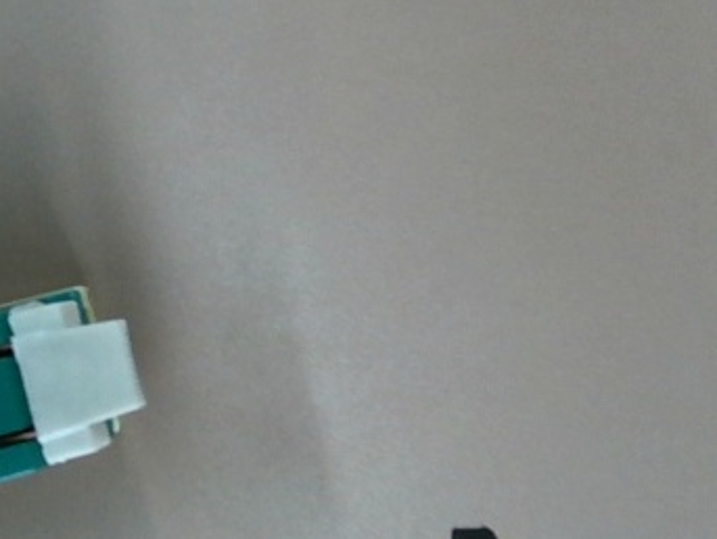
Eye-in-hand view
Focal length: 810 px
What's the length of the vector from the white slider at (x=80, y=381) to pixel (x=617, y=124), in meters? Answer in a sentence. The 3D distance between the white slider at (x=80, y=381) and pixel (x=617, y=124) comes to 0.202m.
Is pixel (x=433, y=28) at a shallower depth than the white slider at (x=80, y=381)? No
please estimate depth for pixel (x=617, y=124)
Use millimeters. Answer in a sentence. The distance between the lens and pixel (x=617, y=124) is 291mm.
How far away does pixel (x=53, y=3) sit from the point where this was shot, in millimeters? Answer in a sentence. From the lens, pixel (x=53, y=3) is about 242mm away.
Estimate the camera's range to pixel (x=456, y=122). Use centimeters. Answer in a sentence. From where the picture was taken, pixel (x=456, y=122) is about 27.6cm away.
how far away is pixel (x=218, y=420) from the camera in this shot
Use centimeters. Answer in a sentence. From where the picture was taken, pixel (x=218, y=420) is about 25.3cm away.
